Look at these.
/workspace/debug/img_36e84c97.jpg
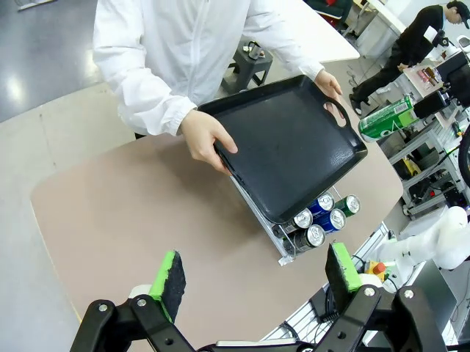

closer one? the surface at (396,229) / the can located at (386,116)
The can located at (386,116).
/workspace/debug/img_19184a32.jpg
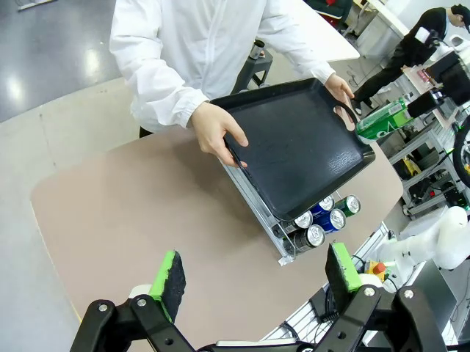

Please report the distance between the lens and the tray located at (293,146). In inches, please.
23.9 inches.
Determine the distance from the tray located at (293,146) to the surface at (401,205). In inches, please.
91.4 inches.
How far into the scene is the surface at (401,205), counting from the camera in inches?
90.8 inches.
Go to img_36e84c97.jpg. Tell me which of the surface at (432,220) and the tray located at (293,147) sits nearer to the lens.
The tray located at (293,147).
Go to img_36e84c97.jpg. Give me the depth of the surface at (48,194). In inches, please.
20.8 inches.
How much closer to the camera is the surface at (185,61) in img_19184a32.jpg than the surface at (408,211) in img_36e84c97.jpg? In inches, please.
63.3 inches.
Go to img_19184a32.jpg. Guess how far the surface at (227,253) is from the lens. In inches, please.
24.7 inches.
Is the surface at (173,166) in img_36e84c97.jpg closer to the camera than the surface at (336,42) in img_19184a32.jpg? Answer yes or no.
Yes.
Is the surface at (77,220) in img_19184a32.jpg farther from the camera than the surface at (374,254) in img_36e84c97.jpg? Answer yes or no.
No.
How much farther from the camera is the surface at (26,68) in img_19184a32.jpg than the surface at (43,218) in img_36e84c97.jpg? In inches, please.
40.0 inches.
